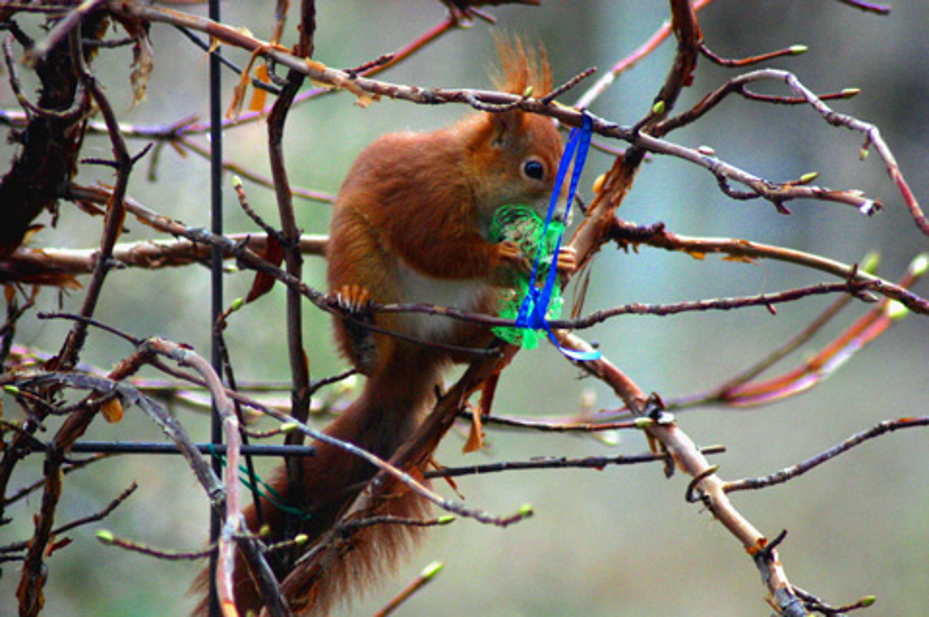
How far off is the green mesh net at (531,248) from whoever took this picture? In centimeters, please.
That's 87.7 centimeters.

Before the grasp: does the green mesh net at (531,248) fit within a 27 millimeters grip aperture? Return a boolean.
False

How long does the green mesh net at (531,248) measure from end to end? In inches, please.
3.7 inches, roughly.

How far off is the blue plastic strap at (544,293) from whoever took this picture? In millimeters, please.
Somewhere near 748 millimeters.

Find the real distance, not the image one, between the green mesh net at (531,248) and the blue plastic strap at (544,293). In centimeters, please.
Looks like 13.2 centimeters.

